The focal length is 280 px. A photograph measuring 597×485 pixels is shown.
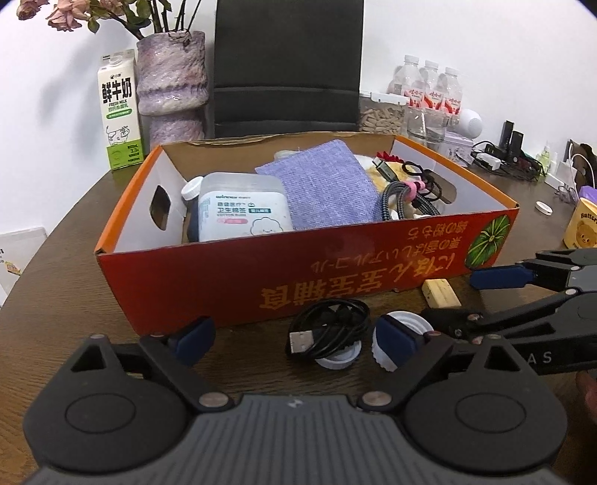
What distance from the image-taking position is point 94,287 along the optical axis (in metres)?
0.198

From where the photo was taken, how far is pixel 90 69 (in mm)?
386

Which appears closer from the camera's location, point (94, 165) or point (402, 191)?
point (402, 191)

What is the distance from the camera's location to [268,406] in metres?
0.057

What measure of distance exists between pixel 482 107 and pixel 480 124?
10.9 centimetres

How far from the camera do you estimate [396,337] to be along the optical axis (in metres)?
0.116

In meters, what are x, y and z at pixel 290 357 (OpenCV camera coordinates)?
(-0.004, 0.064, 0.158)

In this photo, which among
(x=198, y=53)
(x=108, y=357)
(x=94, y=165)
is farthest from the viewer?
(x=94, y=165)

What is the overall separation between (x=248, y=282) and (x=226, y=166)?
0.226m

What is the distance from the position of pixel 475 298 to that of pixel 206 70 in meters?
0.555

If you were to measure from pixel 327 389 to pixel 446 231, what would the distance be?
13.1 cm

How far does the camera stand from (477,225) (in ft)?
0.604

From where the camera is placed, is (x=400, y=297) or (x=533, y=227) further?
(x=533, y=227)

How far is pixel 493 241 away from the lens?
20.8 centimetres

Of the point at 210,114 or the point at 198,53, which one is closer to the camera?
the point at 198,53

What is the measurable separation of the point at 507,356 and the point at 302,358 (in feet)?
0.354

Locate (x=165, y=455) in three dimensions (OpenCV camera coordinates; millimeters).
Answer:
(-25, 39, 38)

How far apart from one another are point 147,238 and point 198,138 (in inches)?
14.17

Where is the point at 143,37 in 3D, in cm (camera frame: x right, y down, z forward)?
(-26.0, -36.2, 31.6)

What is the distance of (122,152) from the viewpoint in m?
0.435

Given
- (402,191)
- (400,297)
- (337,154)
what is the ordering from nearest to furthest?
(400,297) → (402,191) → (337,154)

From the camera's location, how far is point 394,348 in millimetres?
116

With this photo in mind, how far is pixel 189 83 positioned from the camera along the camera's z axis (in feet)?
1.257
